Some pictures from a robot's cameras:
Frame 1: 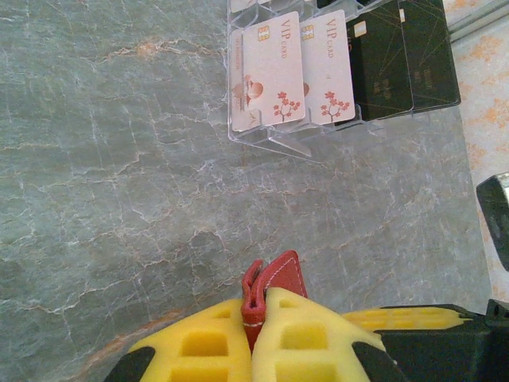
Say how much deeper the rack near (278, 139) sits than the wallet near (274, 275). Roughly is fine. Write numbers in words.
Thirteen centimetres.

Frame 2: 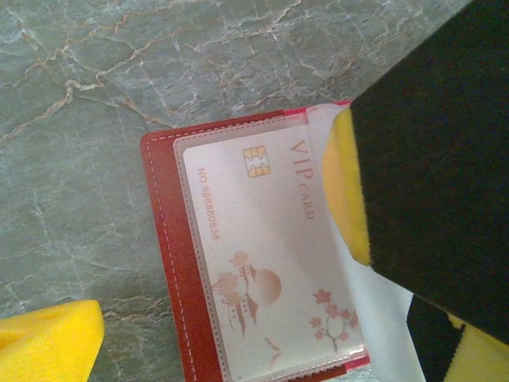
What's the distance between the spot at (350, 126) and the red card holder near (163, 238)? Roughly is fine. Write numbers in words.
Eight centimetres.

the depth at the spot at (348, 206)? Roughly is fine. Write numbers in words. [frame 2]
Seven centimetres.

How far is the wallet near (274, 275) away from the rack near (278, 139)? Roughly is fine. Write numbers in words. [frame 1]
Fourteen centimetres.

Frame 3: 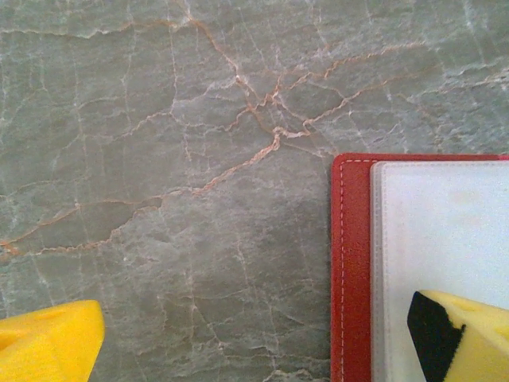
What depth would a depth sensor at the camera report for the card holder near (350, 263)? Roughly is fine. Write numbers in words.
Eleven centimetres.

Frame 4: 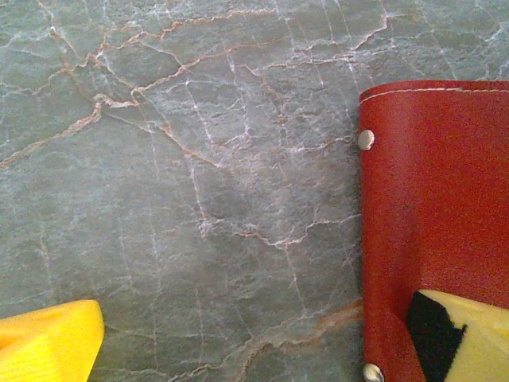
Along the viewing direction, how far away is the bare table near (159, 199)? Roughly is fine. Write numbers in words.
Ten centimetres.

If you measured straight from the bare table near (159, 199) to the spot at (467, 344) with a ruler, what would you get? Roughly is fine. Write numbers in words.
Nine centimetres.

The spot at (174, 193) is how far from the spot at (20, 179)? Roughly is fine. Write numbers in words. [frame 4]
Five centimetres.

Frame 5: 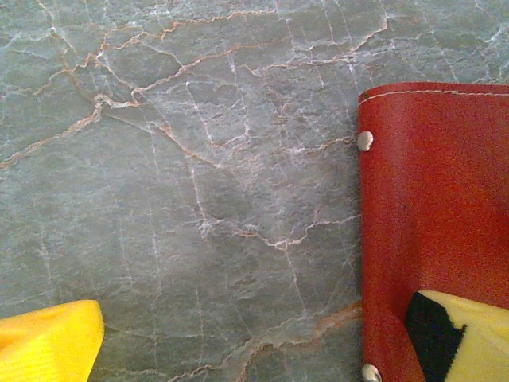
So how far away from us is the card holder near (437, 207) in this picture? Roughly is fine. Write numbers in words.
Nine centimetres.

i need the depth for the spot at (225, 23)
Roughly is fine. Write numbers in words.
Eleven centimetres.

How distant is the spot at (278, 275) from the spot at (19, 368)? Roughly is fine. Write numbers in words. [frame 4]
Seven centimetres.

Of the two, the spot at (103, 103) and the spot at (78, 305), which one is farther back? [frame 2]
The spot at (103, 103).

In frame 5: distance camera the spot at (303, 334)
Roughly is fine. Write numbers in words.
Ten centimetres.

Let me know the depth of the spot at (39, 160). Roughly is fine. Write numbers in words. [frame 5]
Ten centimetres.

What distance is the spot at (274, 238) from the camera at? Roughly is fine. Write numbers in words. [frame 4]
Ten centimetres.

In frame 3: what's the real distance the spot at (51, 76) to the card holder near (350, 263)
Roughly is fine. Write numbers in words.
Fifteen centimetres.

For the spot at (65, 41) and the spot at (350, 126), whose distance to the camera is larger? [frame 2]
The spot at (65, 41).

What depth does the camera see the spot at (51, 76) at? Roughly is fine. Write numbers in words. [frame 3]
Fourteen centimetres.

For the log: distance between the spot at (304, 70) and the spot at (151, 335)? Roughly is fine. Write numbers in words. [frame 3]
Twelve centimetres.

